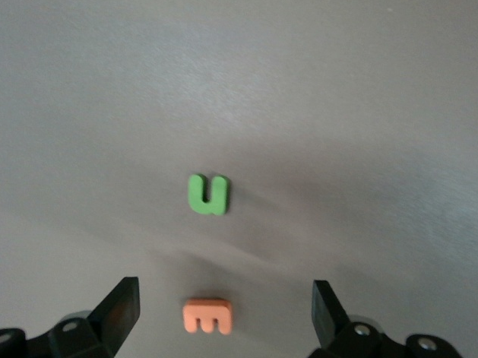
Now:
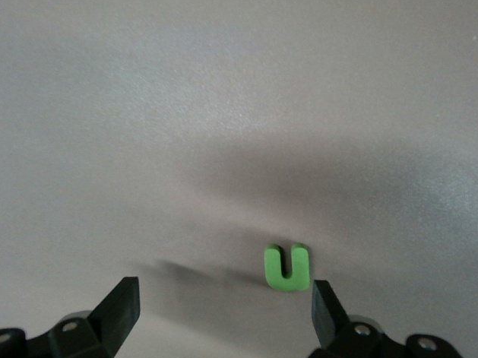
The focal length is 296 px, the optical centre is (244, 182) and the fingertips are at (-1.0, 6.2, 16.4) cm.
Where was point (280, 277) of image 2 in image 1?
[201, 201]
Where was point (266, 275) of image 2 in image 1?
[189, 198]
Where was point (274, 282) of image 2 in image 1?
[195, 205]
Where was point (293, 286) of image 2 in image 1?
[211, 210]
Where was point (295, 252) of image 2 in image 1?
[216, 181]
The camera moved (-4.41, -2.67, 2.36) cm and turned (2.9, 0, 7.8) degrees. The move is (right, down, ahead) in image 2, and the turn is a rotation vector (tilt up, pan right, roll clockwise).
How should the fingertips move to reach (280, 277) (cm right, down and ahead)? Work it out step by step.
Match in image 1: (201, 201)
Lens distortion: small
Without the rotation = (201, 201) rotated by (-2.9, 0, -7.8) degrees = (205, 222)
Shift in x = 205 - 280 = -75 px
Pixels from centre = 205 - 244 = -39 px
Depth = (focal length * move right - pixels from centre * move ahead) / shift = (296 * (-4.41) - (-39) * 2.36) / (-75) = (-1305.36 - (-92.04)) / (-75) = -1213.32 / (-75) = 16.2 cm
Right of the camera = (x - centre x) * depth / focal length = (280 - 244) * 16.2 / 296 = 2.0 cm
Down from the camera = (y - centre y) * depth / focal length = (277 - 182) * 16.2 / 296 = 5.2 cm
Offset = (right, down, depth) - fingertips = (2.0, 5.2, 16.2) - (-1.0, 6.2, 16.4) = (3.0, -1.0, -0.2) cm
If I closed now, would that point be between the fingertips? maybe
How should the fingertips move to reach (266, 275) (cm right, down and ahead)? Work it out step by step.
Match in image 1: (189, 198)
Lens distortion: small
Without the rotation = (189, 198) rotated by (-2.9, 0, -7.8) degrees = (192, 220)
Shift in x = 192 - 266 = -74 px
Pixels from centre = 192 - 244 = -52 px
Depth = (focal length * move right - pixels from centre * move ahead) / shift = (296 * (-4.41) - (-52) * 2.36) / (-74) = (-1305.36 - (-122.72)) / (-74) = -1182.64 / (-74) = 16.0 cm
Right of the camera = (x - centre x) * depth / focal length = (266 - 244) * 16.0 / 296 = 1.2 cm
Down from the camera = (y - centre y) * depth / focal length = (275 - 182) * 16.0 / 296 = 5.0 cm
Offset = (right, down, depth) - fingertips = (1.2, 5.0, 16.0) - (-1.0, 6.2, 16.4) = (2.2, -1.2, -0.4) cm
If I closed now, would that point be between the fingertips? maybe
